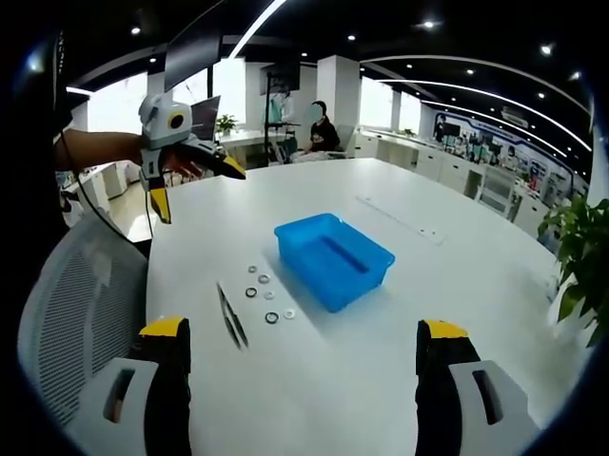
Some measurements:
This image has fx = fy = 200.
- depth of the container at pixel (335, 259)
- 0.348 metres
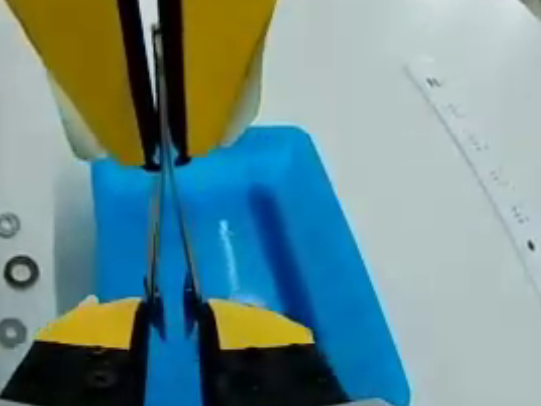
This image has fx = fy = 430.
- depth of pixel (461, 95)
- 0.430 metres
